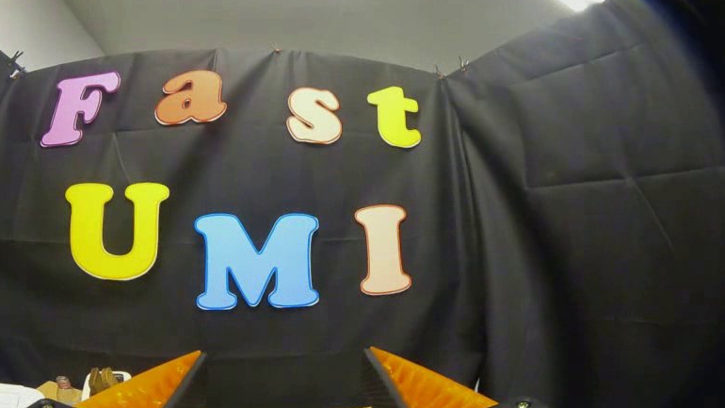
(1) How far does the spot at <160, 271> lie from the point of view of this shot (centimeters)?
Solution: 66cm
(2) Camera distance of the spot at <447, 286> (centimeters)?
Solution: 97cm
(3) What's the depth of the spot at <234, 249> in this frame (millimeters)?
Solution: 763mm
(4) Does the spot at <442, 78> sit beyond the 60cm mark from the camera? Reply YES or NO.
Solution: YES
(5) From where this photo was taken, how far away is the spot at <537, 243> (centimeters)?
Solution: 82cm
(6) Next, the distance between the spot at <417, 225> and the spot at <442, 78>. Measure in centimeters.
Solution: 86cm
